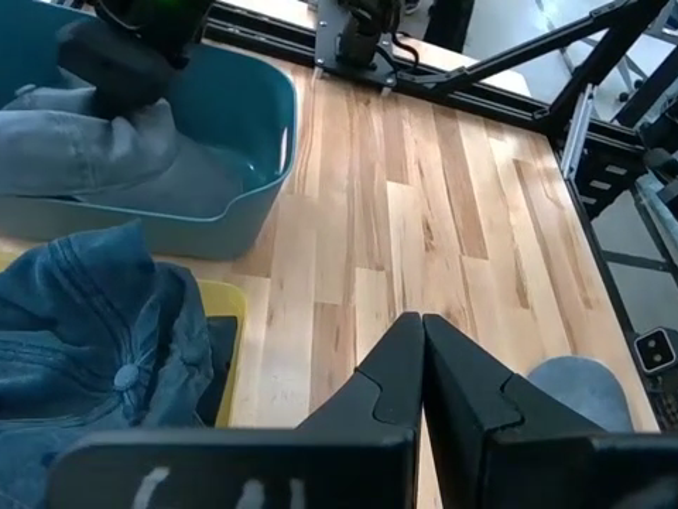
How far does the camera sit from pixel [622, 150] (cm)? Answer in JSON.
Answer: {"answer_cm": 81.8}
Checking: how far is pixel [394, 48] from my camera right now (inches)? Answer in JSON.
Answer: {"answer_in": 29.8}
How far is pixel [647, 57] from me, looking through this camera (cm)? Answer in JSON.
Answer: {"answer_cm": 294.7}
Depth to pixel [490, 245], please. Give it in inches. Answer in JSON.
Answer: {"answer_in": 23.0}
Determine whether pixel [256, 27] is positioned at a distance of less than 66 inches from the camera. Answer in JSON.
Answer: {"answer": true}
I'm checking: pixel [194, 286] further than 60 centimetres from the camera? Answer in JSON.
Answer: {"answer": false}
